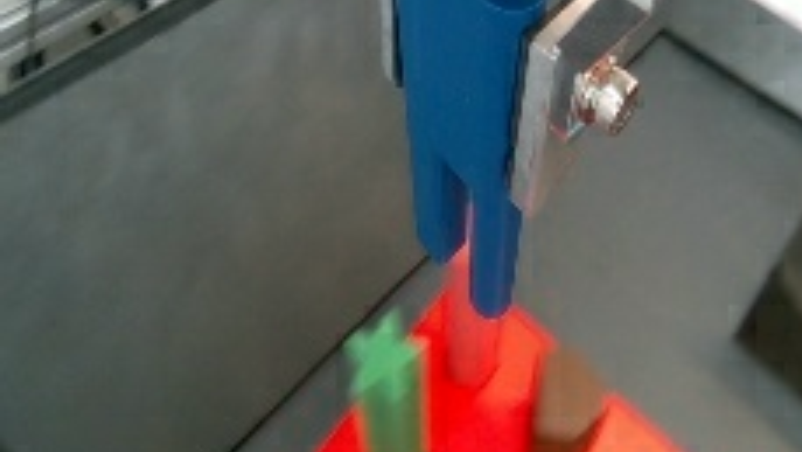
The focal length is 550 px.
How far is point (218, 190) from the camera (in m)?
0.377
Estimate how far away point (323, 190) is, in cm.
41.8
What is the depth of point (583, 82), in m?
0.110
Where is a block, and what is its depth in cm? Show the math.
Pixel: (569, 401)
Endpoints: (532, 409), (602, 416)
Apparent size = √((602 - 532)² + (416 - 409)²) = 70 px
Physical size ≈ 3.7 cm
Depth = focal length × physical size / apparent size = 550 × 3.7 / 70 = 29.1 cm
